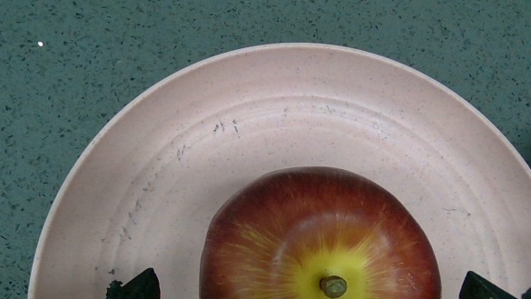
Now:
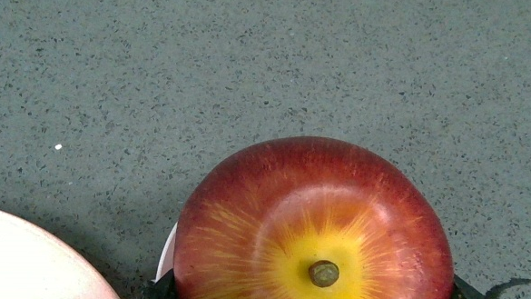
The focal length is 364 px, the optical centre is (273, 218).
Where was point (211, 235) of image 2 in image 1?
moved
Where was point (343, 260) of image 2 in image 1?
moved
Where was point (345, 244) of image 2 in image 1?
moved
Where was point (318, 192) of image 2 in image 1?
moved
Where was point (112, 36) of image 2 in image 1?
out of view
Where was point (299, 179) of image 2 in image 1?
moved
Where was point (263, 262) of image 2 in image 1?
moved
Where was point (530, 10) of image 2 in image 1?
out of view
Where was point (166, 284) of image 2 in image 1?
on the gripper
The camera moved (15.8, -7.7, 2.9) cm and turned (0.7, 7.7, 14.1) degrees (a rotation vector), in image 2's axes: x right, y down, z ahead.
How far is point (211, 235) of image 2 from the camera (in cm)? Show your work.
In image 1: it moved, so can't triangulate
Depth by eye ~ 8.4 cm
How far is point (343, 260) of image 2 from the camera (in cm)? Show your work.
In image 1: it moved, so can't triangulate
Depth by eye ~ 8.4 cm
